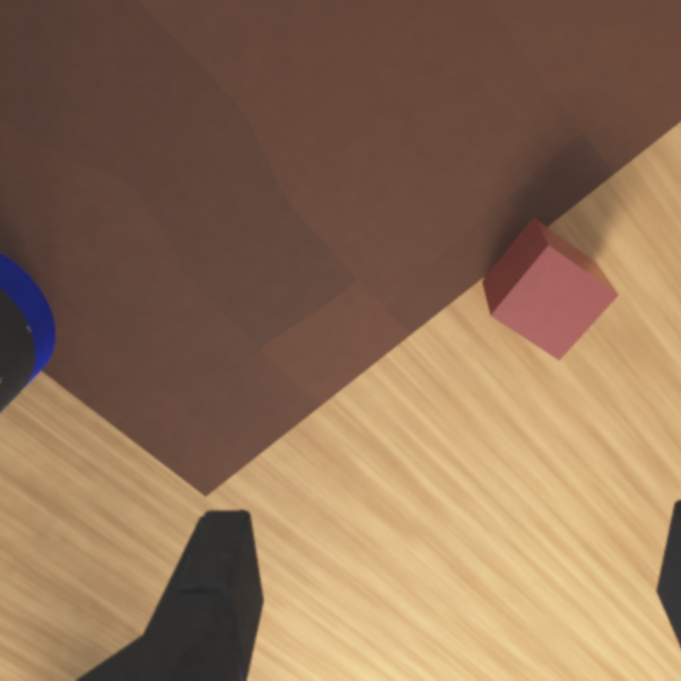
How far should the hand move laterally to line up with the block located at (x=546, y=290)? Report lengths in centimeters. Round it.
right 3

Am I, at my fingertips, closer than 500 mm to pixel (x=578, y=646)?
Yes

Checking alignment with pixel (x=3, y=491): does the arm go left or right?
left

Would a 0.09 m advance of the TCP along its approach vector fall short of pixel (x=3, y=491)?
Yes

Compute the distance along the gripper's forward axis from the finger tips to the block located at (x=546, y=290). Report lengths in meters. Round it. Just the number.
0.09

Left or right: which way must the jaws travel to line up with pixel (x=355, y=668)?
left

